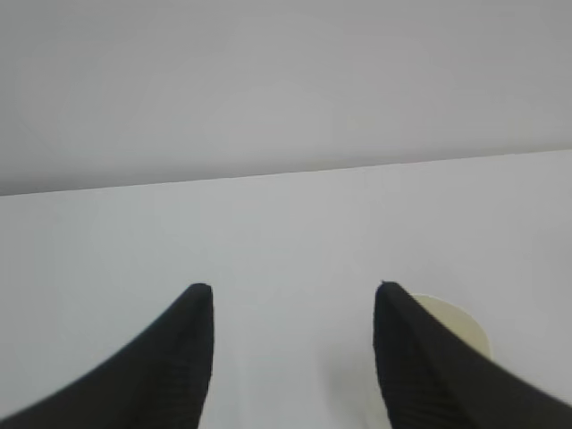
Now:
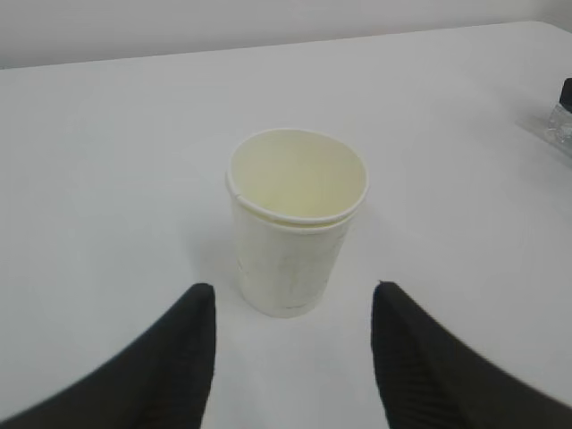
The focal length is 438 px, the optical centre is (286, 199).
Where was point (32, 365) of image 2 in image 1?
out of view
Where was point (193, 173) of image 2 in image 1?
[325, 296]
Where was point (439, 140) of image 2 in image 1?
[563, 285]
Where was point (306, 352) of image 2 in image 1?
out of view
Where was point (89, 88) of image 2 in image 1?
[244, 203]
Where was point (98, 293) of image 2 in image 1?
[249, 405]
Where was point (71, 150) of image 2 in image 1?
[230, 263]
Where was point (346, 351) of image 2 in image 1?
out of view
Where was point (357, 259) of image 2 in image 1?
hidden
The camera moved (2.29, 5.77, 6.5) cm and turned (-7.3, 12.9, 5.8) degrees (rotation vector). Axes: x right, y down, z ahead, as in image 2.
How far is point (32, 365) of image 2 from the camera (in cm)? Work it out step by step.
Match in image 1: out of view, so can't triangulate
Depth ≈ 22.1 cm
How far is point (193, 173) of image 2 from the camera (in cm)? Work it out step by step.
Match in image 1: (325, 296)
Lens distortion: small
Without the rotation = (325, 296) rotated by (7.3, -12.9, -5.8) degrees = (233, 239)
Parallax in y = 239 - 173 = 66 px
Pixels from centre = 239 - 199 = 40 px
Depth = (focal length * move down - pixels from centre * move ahead) / parallax = (438 * 5.77 - 40 * 6.5) / 66 = (2527.26 - 260) / 66 = 2267.26 / 66 = 34.4 cm
